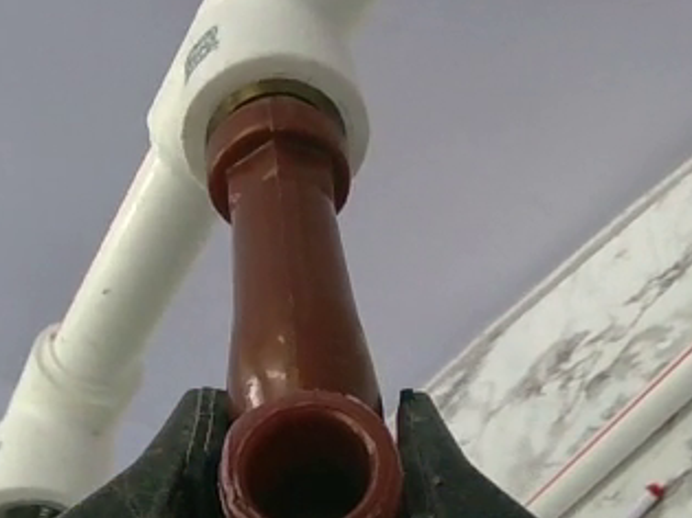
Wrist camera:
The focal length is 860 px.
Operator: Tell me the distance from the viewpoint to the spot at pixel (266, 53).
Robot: 0.16 m
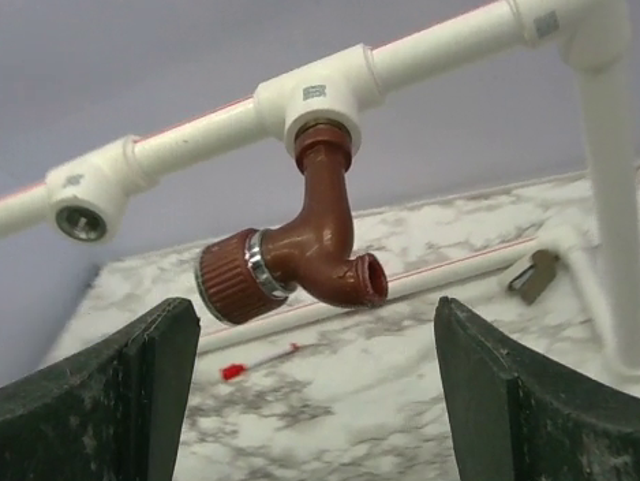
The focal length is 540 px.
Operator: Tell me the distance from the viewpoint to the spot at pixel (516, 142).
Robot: 0.69 m
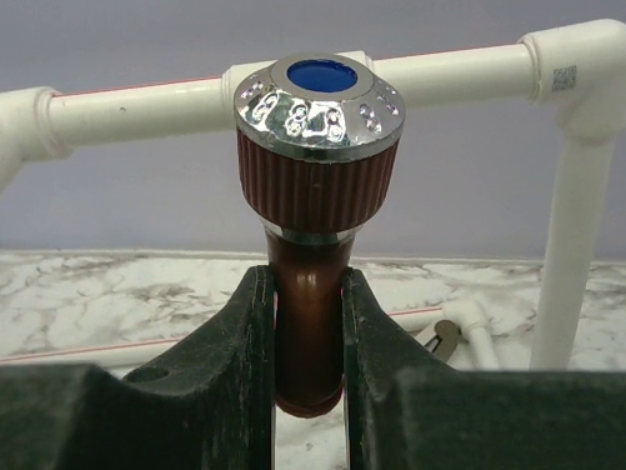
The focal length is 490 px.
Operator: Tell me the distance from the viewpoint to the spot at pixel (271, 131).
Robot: 0.10 m
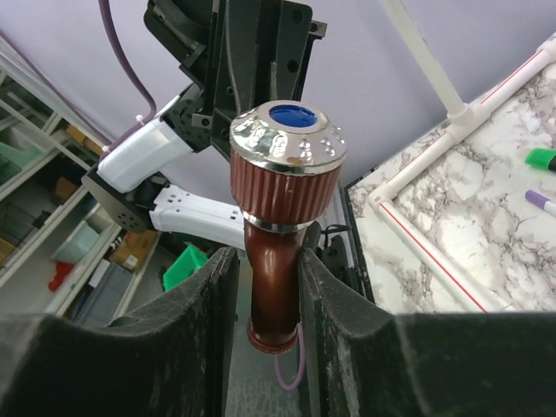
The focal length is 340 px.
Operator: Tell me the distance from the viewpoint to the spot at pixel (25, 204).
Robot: 2.42 m
